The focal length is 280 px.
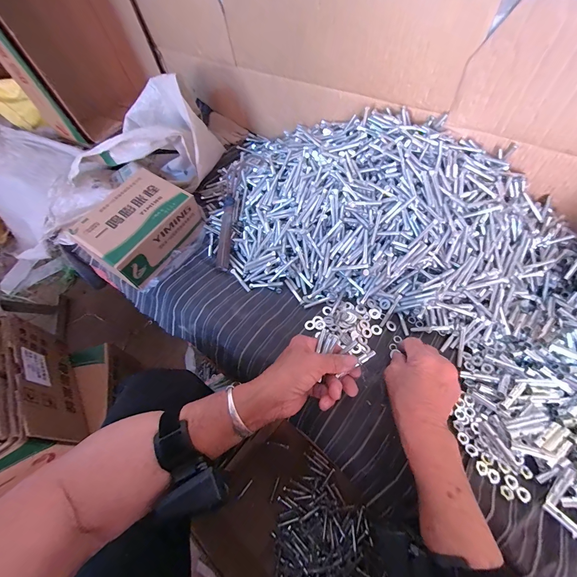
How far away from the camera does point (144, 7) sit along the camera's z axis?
70.8 cm

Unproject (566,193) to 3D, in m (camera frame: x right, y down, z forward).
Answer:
(0.437, -0.149, 0.448)

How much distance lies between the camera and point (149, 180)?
1.700 feet

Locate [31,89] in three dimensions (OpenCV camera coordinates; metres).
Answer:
(-0.657, -0.509, 0.730)

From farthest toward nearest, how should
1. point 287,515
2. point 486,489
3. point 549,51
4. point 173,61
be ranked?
point 173,61 → point 287,515 → point 549,51 → point 486,489

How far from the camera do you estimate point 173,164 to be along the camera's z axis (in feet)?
2.118

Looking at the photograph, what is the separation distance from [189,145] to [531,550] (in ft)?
2.518

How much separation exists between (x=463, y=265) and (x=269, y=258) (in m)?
0.301

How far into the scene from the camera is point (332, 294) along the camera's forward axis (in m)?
0.463

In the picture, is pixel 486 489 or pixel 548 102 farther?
pixel 548 102

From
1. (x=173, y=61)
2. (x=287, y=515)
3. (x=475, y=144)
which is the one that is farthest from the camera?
(x=173, y=61)

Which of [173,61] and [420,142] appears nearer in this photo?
[420,142]

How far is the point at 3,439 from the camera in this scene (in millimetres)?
449

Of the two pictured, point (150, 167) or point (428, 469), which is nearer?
point (428, 469)

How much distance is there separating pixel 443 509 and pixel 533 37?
55.2 cm

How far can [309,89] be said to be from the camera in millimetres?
603

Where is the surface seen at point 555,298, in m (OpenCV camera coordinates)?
(0.400, 0.016, 0.427)

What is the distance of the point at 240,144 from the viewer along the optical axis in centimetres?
71.9

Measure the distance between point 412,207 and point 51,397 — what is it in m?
0.747

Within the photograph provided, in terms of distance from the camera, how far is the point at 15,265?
40.27 inches

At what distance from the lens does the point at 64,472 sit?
269mm

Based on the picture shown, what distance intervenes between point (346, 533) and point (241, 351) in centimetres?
52.6

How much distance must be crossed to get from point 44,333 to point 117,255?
402mm
